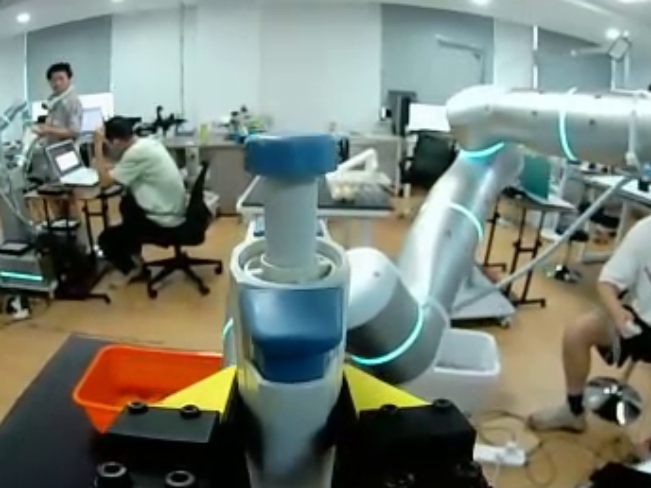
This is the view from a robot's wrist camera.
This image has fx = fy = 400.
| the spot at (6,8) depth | 2.69 m. |
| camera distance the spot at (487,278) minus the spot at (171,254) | -0.41 m. |
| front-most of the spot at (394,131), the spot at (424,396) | The spot at (424,396). |
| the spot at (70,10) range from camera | 3.68 m. |
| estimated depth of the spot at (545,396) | 1.67 m. |
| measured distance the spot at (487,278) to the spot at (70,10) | 5.45 m. |
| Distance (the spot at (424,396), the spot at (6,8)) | 5.01 m. |
